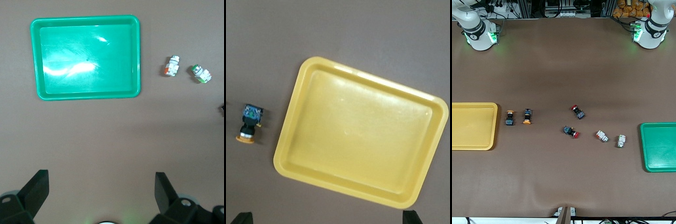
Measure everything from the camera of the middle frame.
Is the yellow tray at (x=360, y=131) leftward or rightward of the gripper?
Right for the yellow tray at (x=360, y=131).
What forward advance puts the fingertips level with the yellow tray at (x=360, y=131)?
40.8 centimetres in the pointing direction.
